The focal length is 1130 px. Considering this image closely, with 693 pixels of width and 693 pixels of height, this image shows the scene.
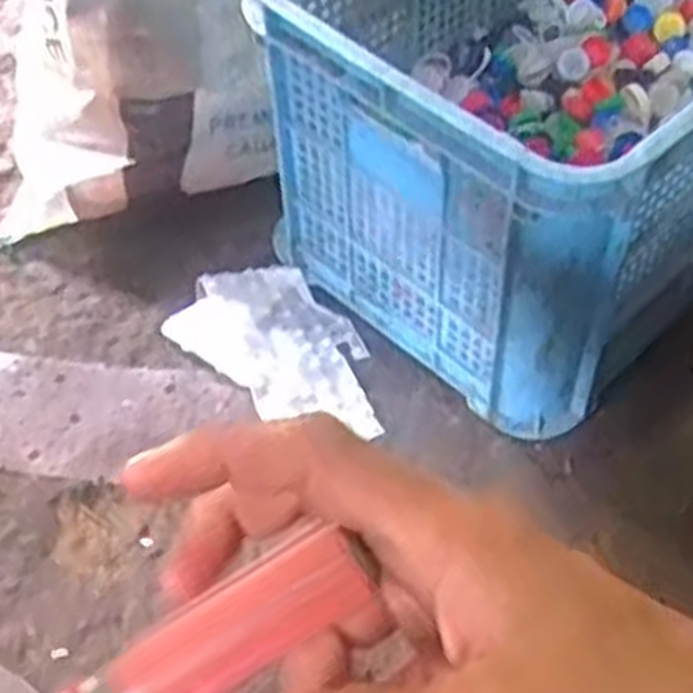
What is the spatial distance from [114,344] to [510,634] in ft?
2.590

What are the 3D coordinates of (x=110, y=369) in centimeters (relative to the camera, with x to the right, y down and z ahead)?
(-20.1, 2.0, 98.2)

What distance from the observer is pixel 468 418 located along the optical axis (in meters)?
0.946

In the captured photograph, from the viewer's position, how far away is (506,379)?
2.948ft

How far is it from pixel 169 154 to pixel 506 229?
375mm

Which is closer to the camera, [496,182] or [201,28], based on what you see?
[496,182]

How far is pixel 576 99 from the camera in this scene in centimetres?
104.6

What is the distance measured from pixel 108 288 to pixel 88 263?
3.3 centimetres

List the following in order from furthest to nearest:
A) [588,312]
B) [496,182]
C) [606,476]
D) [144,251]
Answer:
[144,251] → [606,476] → [588,312] → [496,182]

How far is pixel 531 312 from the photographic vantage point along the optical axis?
2.724 feet

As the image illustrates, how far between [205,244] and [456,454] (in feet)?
1.019

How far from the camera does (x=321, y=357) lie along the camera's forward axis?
99.8cm

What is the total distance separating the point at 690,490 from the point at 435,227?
306 millimetres

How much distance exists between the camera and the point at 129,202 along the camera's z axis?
103.5 cm

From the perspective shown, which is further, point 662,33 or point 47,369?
point 662,33

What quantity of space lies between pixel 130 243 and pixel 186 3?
222 mm

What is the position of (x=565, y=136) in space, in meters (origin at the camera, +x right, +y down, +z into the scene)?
(0.202, -0.193, 1.027)

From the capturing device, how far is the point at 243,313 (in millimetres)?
1010

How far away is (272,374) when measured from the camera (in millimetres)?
986

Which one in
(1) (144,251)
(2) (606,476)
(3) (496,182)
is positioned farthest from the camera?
(1) (144,251)

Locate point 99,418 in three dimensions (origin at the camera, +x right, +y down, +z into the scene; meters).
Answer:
(-0.203, 0.060, 0.950)

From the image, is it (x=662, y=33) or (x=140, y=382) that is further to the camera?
(x=662, y=33)

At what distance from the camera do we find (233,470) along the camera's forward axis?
10.35 inches
